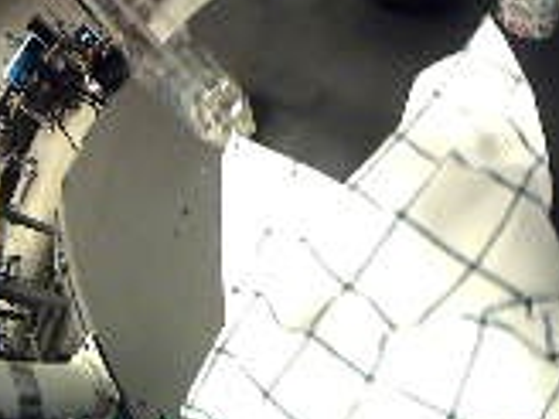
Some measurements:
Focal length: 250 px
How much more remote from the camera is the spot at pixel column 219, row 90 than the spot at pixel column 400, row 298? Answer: 6.6 centimeters.
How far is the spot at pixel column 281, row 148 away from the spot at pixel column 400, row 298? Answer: 17.1 centimeters.
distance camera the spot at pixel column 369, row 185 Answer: 17.6 centimeters.
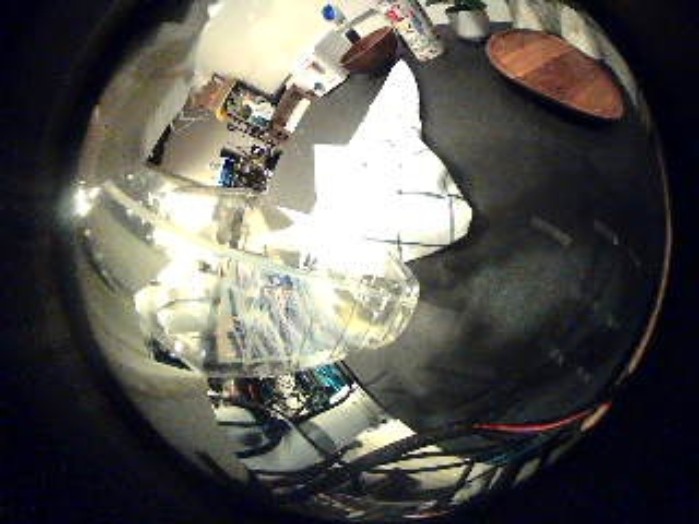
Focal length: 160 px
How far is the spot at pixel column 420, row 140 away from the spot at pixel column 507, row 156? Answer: 11.0 centimeters.
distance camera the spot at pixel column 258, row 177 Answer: 364.6 centimeters.
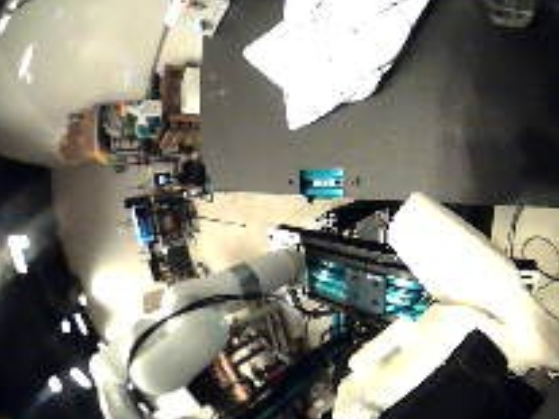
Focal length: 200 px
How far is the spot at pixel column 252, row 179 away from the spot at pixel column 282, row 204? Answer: 128.0 centimeters.
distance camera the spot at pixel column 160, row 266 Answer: 491.0 centimeters.
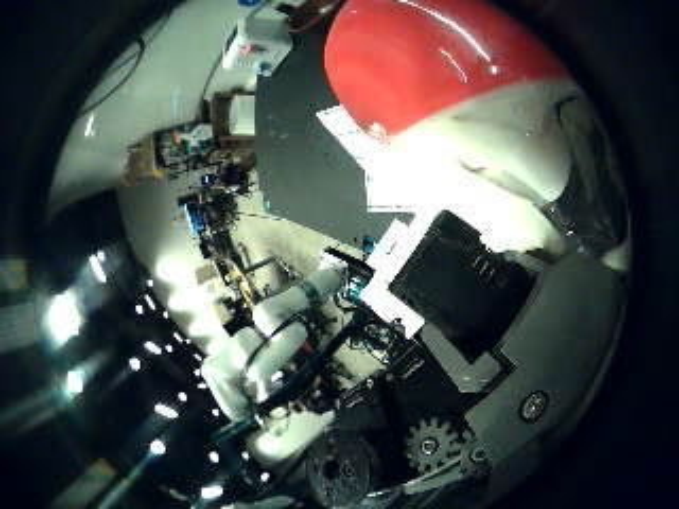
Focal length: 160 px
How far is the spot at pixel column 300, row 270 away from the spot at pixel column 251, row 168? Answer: 151.5 centimeters.
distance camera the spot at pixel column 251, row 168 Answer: 167.3 centimeters.
